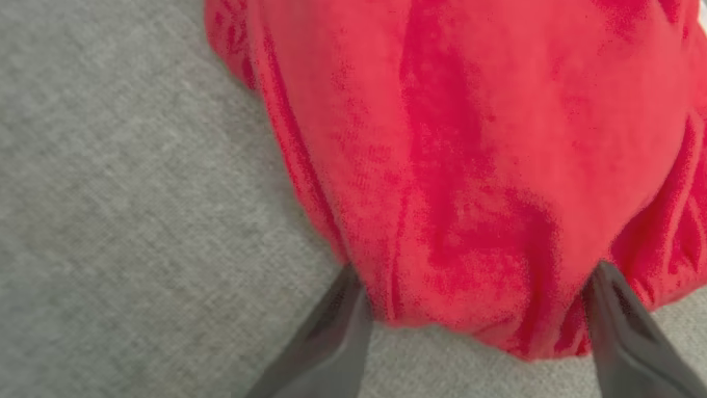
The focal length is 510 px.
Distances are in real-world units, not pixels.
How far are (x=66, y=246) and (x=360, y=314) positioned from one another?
54mm

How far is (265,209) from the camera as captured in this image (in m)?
0.11

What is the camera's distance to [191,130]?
114 millimetres

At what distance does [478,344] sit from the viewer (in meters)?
0.11

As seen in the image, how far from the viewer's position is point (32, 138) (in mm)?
107

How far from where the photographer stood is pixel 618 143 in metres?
0.09

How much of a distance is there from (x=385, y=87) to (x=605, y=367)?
60 mm

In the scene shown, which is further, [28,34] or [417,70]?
[28,34]

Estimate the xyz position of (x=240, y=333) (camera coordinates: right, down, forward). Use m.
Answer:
(-0.021, 0.026, 0.102)

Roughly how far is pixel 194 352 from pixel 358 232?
39mm

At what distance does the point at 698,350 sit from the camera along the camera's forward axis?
0.12 metres

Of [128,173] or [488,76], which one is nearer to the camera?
[488,76]

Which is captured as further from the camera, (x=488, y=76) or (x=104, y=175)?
(x=104, y=175)

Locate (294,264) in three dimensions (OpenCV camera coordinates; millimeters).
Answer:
(-12, 14, 108)

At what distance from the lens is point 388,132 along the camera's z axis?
3.46 inches

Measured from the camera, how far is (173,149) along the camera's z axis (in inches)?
4.39

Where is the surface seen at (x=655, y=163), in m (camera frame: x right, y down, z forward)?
(0.058, -0.008, 0.090)

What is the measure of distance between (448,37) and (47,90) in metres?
0.08

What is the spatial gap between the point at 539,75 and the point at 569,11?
0.02 m

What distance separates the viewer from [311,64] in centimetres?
9.0

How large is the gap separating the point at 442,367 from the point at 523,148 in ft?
0.17
